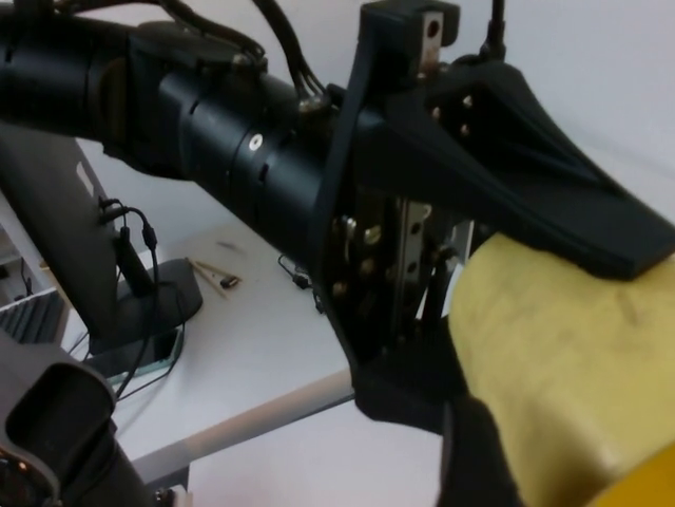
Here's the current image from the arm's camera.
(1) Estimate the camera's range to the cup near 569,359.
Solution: 123 mm
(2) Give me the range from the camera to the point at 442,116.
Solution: 178 mm
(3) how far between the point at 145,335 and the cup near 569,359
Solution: 805 mm
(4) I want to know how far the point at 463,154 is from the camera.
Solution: 160 mm
